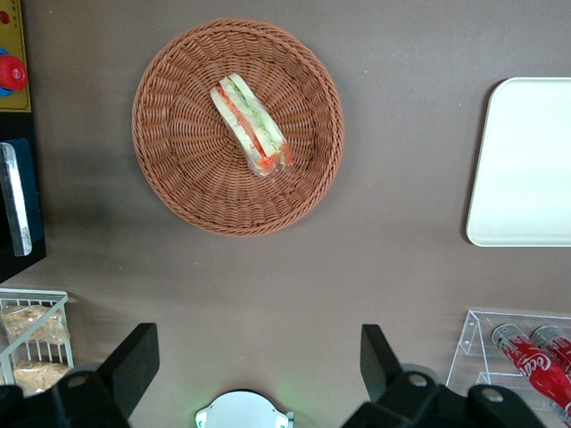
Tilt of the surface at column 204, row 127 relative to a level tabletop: 3 degrees
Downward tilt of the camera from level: 72 degrees
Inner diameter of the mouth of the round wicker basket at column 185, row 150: 10.8 inches
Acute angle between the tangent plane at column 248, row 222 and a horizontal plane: 59 degrees
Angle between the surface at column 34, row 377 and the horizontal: 5 degrees
